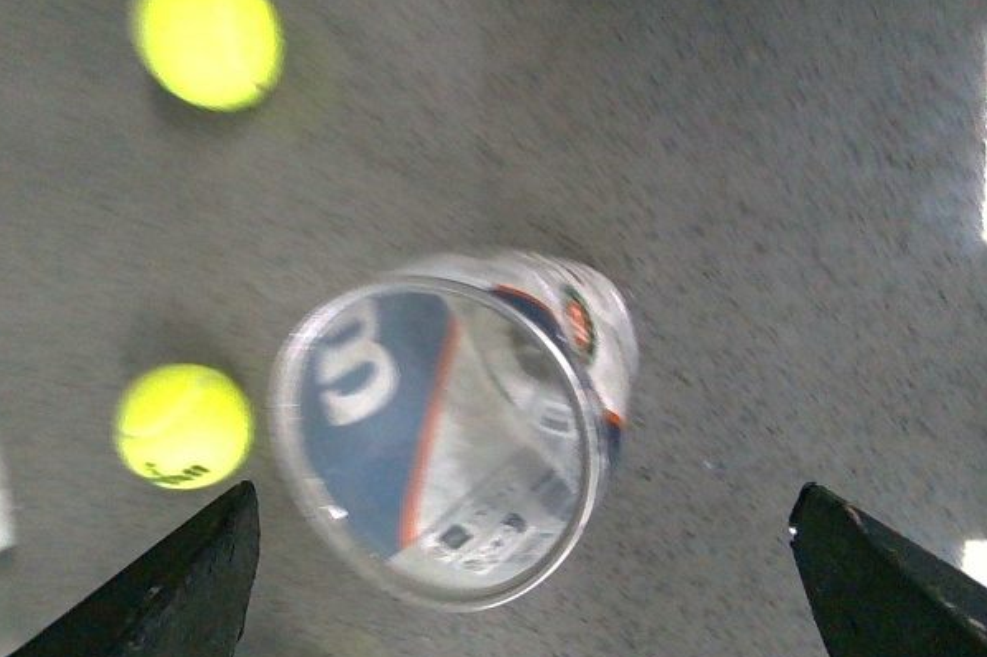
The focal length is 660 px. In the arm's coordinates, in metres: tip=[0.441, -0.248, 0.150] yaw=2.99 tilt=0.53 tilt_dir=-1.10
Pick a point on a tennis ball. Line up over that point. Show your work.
Tennis ball: at (184, 416)
Where the gripper would land: (629, 374)
Gap right in the image ≈ -0.219 m
Gap up in the image ≈ -0.028 m
Image right, in the arm's axes = (cos(yaw), sin(yaw)) = (cos(2.99), sin(2.99)) = (-0.989, 0.151)
Image up, in the arm's axes = (-sin(yaw), cos(yaw)) = (-0.151, -0.989)
Move = gap right · image right + gap up · image up = -0.219 · (-0.989, 0.151) + (-0.028) · (-0.151, -0.989) = (0.221, -0.005) m
Goal = tip + move = (0.441, -0.248) + (0.221, -0.005) = (0.662, -0.253) m
Distance to move = √(0.221² + (-0.005)²) = 0.221 m
Lined up before moving (within 0.02 m)? 0.221 ≥ 0.02, so no
